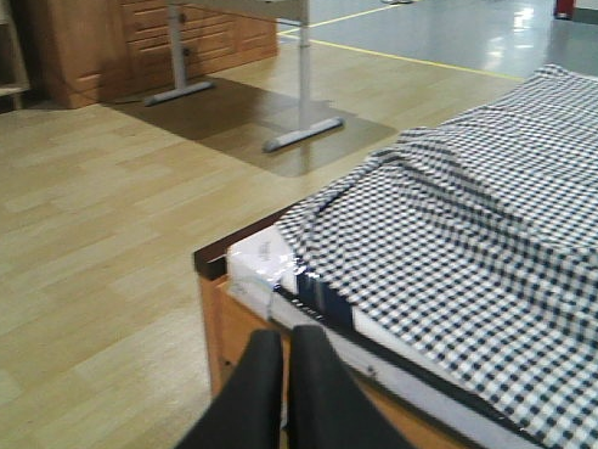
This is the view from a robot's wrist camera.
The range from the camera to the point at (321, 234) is 1.02m.
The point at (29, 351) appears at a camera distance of 1.53m.
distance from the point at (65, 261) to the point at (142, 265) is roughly 0.26m
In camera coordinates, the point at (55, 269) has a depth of 1.86m.
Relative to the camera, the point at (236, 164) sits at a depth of 2.54m.
